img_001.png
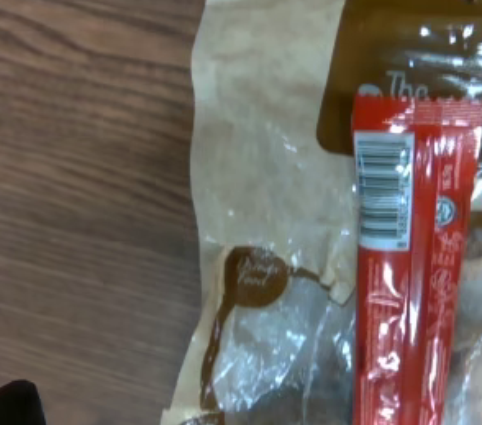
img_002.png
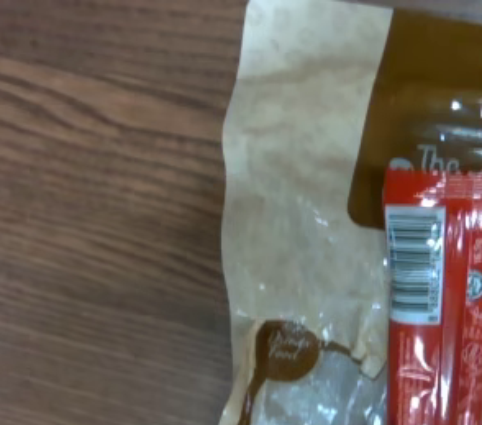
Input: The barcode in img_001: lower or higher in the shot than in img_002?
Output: higher
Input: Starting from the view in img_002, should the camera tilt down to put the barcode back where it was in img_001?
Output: yes
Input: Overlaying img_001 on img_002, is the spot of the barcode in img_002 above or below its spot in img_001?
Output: below
